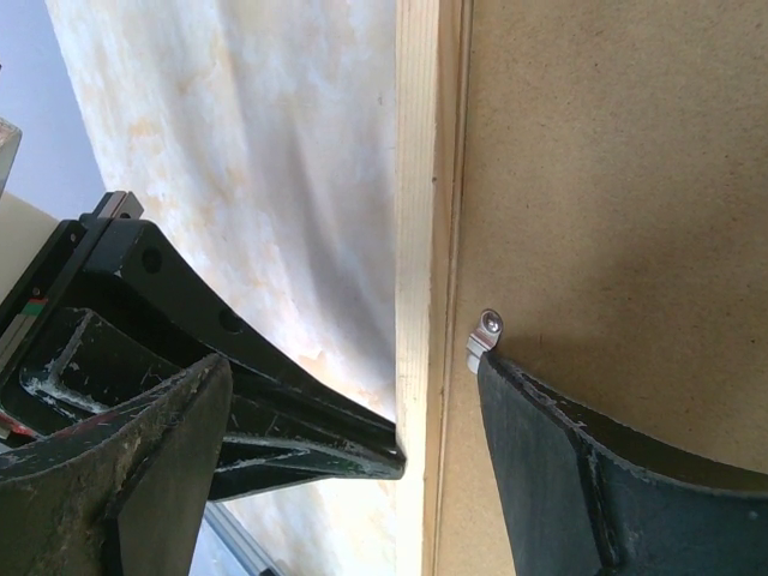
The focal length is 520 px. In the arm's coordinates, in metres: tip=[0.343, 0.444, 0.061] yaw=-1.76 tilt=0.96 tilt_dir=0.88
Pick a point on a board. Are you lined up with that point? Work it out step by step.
Board: at (666, 249)
Where the gripper would land if it went straight down: (408, 339)
Error right in the picture ≈ 0.062 m
Error up in the picture ≈ 0.048 m
Picture right, in the arm's axes = (cos(yaw), sin(yaw)) = (cos(-1.76), sin(-1.76)) = (-0.188, -0.982)
Picture up, in the arm's axes = (-sin(yaw), cos(yaw)) = (0.982, -0.188)
Move = error right × picture right + error up × picture up = 0.062 × (-0.188, -0.982) + 0.048 × (0.982, -0.188) = (0.035, -0.070) m
Target = tip + move = (0.343, 0.444) + (0.035, -0.070) = (0.378, 0.374) m
Distance to move = √(0.035² + (-0.070)²) = 0.078 m
Lined up (within 0.02 m)? 0.078 ≥ 0.02, so no
